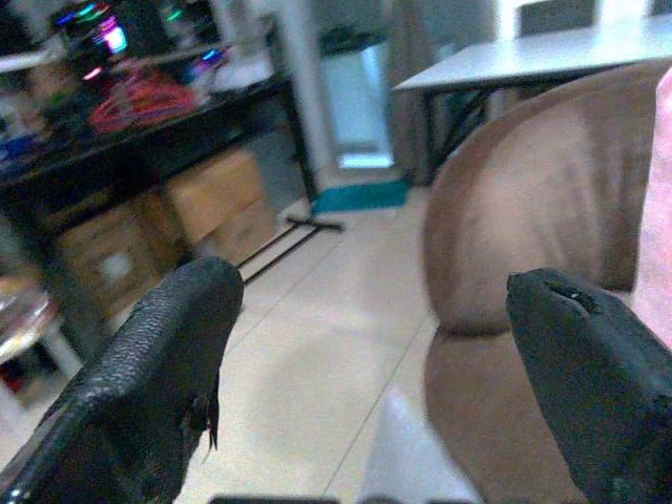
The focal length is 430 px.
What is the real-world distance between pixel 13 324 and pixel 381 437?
3.794ft

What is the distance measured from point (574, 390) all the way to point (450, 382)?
2.108 ft

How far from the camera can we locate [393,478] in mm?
587

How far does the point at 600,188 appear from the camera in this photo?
28.70 inches

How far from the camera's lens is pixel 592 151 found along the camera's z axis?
2.386 feet

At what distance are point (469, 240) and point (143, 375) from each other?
66.1cm

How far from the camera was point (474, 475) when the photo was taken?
564 millimetres

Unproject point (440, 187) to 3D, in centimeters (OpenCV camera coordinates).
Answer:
(16.4, -10.6, 72.3)

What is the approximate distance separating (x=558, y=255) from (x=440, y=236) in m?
0.228

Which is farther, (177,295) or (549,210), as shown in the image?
(549,210)

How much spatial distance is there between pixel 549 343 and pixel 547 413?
15 mm

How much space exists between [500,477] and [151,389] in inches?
23.36

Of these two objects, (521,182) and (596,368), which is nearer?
(596,368)

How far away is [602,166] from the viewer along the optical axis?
725 mm

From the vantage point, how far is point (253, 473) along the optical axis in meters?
1.018

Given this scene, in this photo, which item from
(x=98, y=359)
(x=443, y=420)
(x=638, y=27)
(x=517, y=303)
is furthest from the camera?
(x=638, y=27)

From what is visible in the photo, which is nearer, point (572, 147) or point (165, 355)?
point (165, 355)

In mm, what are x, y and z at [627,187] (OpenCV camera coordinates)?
(475, -105, 716)

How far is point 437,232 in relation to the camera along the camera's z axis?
2.281 feet

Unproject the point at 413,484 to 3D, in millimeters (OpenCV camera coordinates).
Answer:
(93, 310, 566)

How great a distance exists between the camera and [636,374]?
6.2 centimetres

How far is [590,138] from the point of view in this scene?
0.729m

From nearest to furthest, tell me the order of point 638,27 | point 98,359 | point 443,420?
point 98,359 → point 443,420 → point 638,27
